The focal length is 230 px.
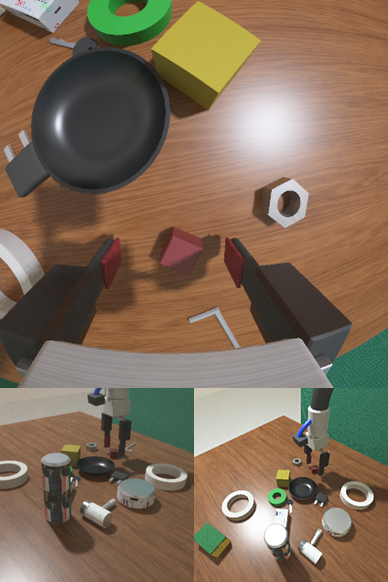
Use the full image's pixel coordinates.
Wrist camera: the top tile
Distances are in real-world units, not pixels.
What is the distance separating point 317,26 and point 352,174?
145mm

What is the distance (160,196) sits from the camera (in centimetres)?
16.7

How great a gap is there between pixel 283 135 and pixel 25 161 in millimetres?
207

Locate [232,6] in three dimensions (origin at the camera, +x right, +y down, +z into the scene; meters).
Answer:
(0.037, -0.161, 0.146)

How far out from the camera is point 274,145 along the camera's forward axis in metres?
0.167

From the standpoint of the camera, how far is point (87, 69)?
0.137 m

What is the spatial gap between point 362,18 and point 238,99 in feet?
0.674

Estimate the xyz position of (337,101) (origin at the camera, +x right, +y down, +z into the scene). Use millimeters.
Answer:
(132, -83, 164)

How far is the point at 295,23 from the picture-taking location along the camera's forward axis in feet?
0.493

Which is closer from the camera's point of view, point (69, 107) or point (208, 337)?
point (69, 107)

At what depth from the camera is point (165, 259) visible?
151 millimetres

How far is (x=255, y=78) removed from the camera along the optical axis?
0.157 meters

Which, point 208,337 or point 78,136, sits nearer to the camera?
point 78,136

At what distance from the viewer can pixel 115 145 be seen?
0.510 feet

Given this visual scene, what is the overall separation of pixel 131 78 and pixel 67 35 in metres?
0.085

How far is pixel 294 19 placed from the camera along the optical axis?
0.150 meters
